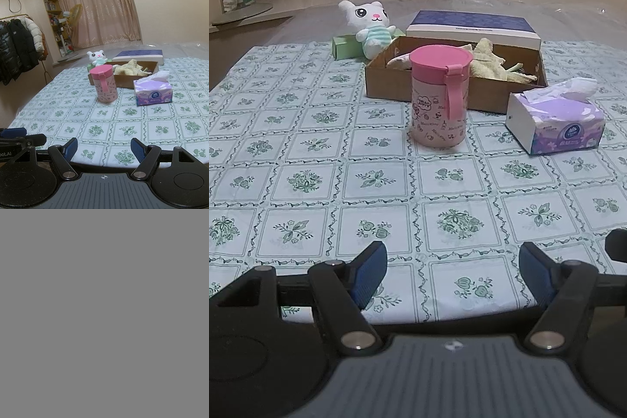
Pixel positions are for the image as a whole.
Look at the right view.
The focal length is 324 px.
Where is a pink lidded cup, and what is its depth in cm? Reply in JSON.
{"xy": [442, 95], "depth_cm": 44.1}
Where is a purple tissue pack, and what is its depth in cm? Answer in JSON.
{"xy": [557, 121], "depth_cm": 45.6}
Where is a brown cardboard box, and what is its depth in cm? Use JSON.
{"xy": [392, 80], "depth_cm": 57.3}
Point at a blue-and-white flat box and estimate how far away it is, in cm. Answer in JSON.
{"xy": [473, 26], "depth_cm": 84.5}
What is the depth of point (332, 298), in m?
0.072
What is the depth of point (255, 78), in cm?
66.4
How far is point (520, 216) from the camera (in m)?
0.388
